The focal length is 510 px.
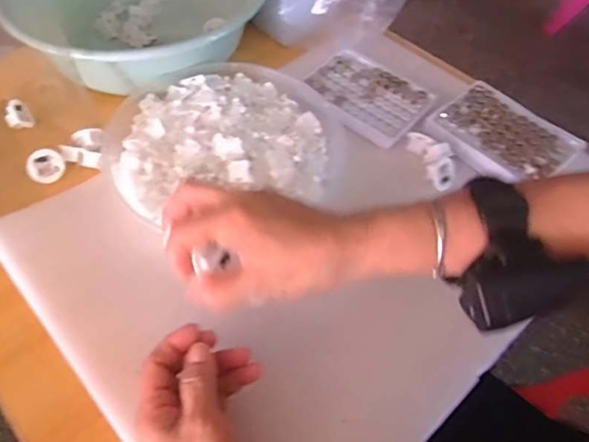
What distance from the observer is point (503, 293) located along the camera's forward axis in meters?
0.295

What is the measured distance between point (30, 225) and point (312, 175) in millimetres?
259

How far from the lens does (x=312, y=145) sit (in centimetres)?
50.7

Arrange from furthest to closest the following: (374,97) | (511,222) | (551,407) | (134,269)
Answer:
1. (551,407)
2. (374,97)
3. (134,269)
4. (511,222)

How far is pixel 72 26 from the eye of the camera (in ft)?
2.087

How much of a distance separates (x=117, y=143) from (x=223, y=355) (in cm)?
26.2

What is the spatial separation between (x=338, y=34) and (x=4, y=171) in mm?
410

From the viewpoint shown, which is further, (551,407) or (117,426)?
(551,407)

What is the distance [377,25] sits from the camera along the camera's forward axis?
63.2 centimetres

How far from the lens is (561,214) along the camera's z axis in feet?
1.082

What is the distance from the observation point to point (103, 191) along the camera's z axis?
444 millimetres

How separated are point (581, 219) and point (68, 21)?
61.2 centimetres

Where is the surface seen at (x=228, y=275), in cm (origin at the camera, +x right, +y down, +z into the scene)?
(-4.3, 3.5, 32.5)

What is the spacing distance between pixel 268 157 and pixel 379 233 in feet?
0.653

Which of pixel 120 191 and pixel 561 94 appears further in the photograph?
pixel 561 94

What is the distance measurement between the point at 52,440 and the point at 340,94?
42.6 cm

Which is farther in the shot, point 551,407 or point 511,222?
point 551,407

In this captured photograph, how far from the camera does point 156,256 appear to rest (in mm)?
417

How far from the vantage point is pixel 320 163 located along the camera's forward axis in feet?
1.655

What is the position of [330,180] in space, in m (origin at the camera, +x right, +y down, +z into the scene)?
(0.035, -0.040, 0.503)

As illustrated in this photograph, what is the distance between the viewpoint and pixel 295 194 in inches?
18.79

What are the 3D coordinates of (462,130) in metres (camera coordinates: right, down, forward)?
(0.173, -0.094, 0.536)

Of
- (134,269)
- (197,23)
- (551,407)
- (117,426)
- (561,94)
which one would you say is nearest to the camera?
(117,426)
